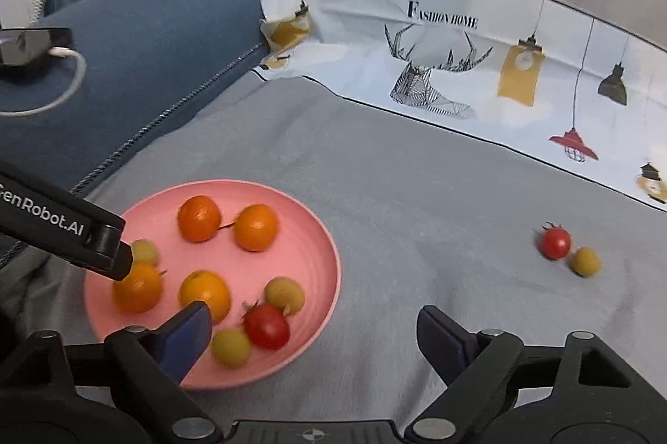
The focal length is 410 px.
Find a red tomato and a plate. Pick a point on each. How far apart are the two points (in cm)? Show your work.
Red tomato: pixel (265, 325), depth ≈ 27.1 cm
Plate: pixel (302, 253), depth ≈ 33.5 cm
Difference in the image plane ≈ 4.9 cm
Depth difference = 33.5 − 27.1 = 6.4 cm
Total distance = √(difference in the image plane² + depth difference²) = √(4.9² + 6.4²) = 8.1 cm
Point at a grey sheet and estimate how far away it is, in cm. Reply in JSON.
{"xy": [432, 216], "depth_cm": 39.0}
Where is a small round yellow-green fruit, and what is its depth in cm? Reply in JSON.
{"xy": [232, 347], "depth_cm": 26.2}
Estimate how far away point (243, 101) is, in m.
0.49
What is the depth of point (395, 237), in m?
0.37
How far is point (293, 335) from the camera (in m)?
0.28
